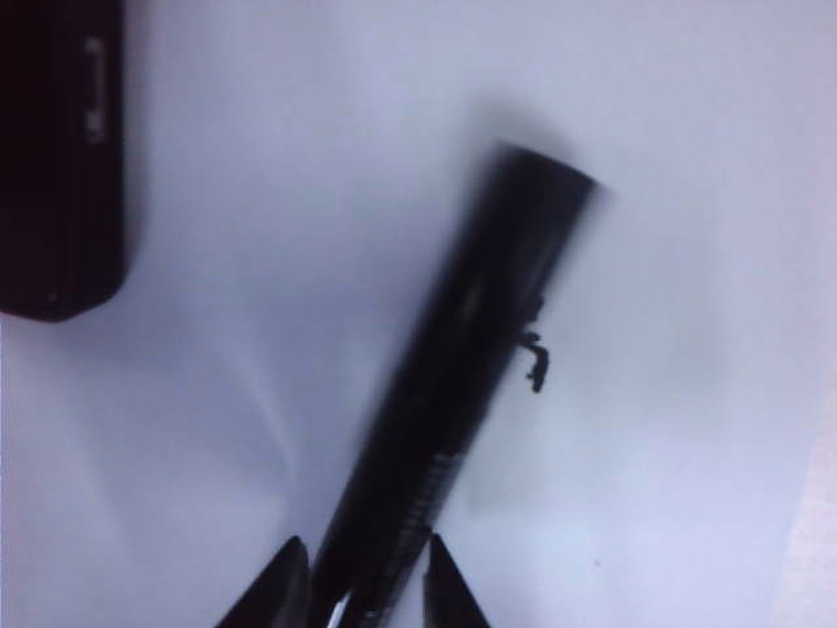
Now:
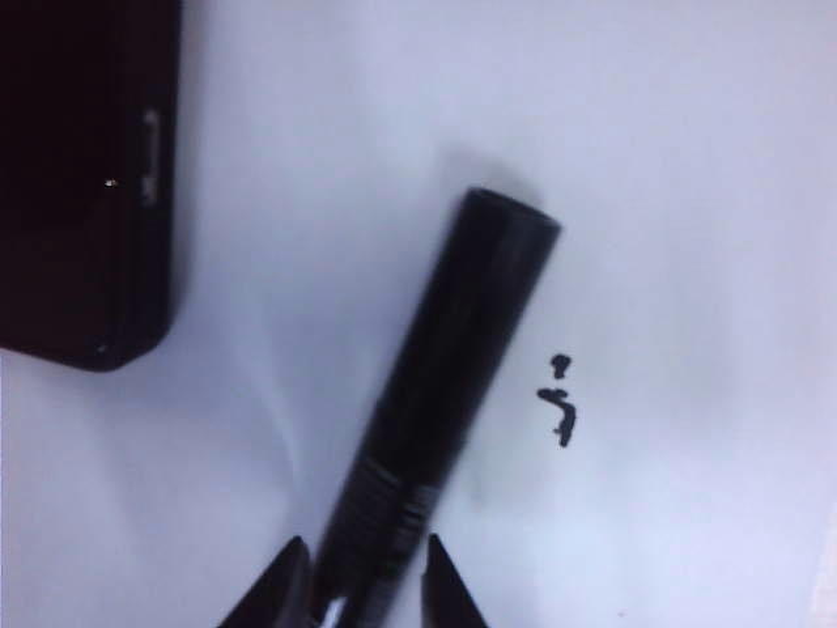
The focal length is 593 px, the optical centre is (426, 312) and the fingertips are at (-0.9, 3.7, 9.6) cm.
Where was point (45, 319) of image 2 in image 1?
out of view
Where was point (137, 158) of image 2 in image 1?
[81, 90]
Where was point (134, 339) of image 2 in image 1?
[85, 287]
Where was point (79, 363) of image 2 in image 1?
[26, 312]
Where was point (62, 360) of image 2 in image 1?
[10, 310]
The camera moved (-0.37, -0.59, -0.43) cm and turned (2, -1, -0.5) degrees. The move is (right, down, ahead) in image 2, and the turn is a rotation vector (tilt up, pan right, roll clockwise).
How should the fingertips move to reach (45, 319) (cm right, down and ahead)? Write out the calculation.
Same point in image 1: out of view, so can't triangulate
Estimated depth ≈ 10.6 cm
Right of the camera = (x − centre x) × depth / focal length = (45 − 426) × 10.6 / 593 = -6.8 cm
Down from the camera = (y − centre y) × depth / focal length = (319 − 312) × 10.6 / 593 = 0.1 cm
Offset = (right, down, depth) − fingertips = (-6.8, 0.1, 10.6) − (-0.9, 3.7, 9.6) = (-5.9, -3.6, 1.0) cm
Between the fingers? no
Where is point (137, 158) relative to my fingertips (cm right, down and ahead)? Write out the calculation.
Same point in image 1: (81, 90)
Lens distortion: small
Corrected for the turn = (81, 90) rotated by (-2, 1, 0.5) degrees = (101, 112)
Shift in y = 112 − 158 = -46 px
Pixels from centre = 112 − 312 = -200 px
Depth = (focal length × move down − pixels from centre × move ahead) / shift = (593 × (-0.59) − (-200) × (-0.43)) / (-46) = (-349.87 − 86) / (-46) = -435.87 / (-46) = 9.5 cm
Right of the camera = (x − centre x) × depth / focal length = (137 − 426) × 9.5 / 593 = -4.6 cm
Down from the camera = (y − centre y) × depth / focal length = (158 − 312) × 9.5 / 593 = -2.5 cm
Offset = (right, down, depth) − fingertips = (-4.6, -2.5, 9.5) − (-0.9, 3.7, 9.6) = (-3.7, -6.2, -0.1) cm
Between the fingers? no
